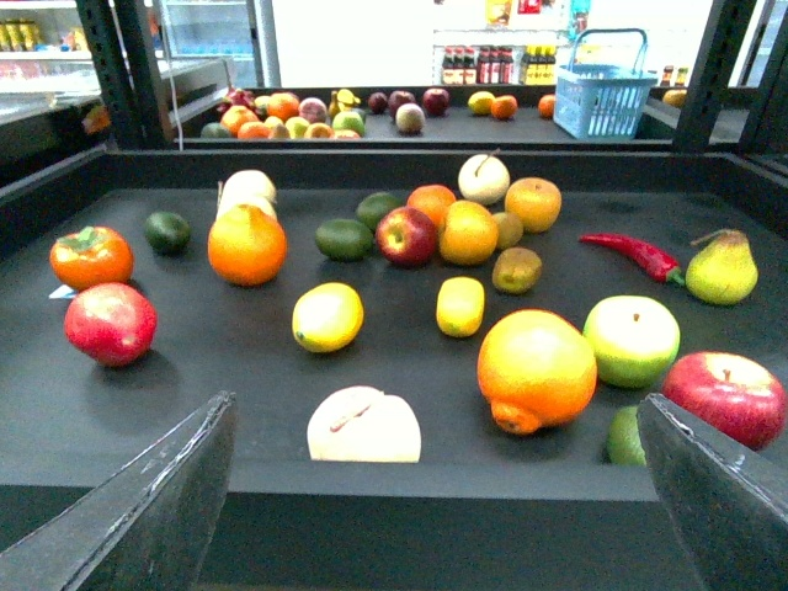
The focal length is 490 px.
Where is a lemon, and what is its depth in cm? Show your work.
Position in the image: (326, 315)
Endpoints: (292, 318), (363, 318)
Size in pixels = 363 - 292 = 71 px
Physical size ≈ 7.4 cm
Depth = focal length · physical size / size in pixels = 490 · 7.4 / 71 = 51.1 cm
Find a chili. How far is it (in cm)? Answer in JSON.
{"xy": [635, 257], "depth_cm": 68.5}
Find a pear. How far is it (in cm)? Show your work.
Position in the image: (722, 267)
Endpoints: (702, 249), (749, 295)
Size in pixels = √((749 - 702)² + (295 - 249)²) = 66 px
Physical size ≈ 7.3 cm
Depth = focal length · physical size / size in pixels = 490 · 7.3 / 66 = 54.2 cm
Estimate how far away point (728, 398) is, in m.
0.356
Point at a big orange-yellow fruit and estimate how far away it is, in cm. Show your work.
Position in the image: (537, 366)
Endpoints: (519, 311), (552, 425)
Size in pixels = √((552 - 519)² + (425 - 311)²) = 119 px
Physical size ≈ 9.7 cm
Depth = focal length · physical size / size in pixels = 490 · 9.7 / 119 = 39.9 cm
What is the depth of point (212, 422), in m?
0.087
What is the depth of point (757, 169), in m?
0.834
